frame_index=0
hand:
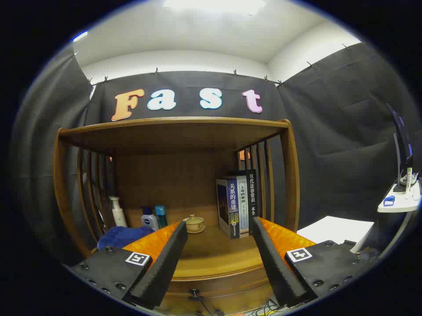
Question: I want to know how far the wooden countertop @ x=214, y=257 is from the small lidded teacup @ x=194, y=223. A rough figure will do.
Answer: Approx. 18 cm

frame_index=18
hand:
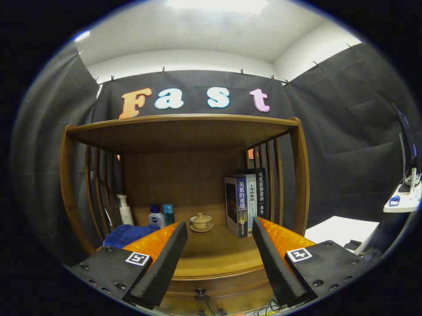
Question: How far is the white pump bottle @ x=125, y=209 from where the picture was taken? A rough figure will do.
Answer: Approx. 44 cm

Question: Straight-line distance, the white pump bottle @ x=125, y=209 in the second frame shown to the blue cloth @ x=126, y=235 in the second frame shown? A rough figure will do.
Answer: Approx. 14 cm

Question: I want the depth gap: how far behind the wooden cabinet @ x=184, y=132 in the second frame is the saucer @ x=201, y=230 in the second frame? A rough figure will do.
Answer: Approx. 16 cm

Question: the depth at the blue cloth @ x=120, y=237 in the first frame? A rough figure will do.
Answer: Approx. 31 cm

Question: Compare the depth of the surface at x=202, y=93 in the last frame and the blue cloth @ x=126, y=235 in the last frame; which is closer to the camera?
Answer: The blue cloth @ x=126, y=235 in the last frame

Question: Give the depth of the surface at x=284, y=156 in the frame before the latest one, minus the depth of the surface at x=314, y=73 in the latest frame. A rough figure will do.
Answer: -63 cm

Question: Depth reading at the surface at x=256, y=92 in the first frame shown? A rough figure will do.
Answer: Approx. 119 cm

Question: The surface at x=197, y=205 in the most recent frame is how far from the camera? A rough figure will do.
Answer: Approx. 58 cm

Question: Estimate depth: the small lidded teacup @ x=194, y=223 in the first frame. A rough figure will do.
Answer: Approx. 48 cm

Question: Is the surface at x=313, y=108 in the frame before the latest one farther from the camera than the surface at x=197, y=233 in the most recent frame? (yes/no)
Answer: Yes

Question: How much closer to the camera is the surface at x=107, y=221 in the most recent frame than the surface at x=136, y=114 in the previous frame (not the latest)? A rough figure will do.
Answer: 60 cm

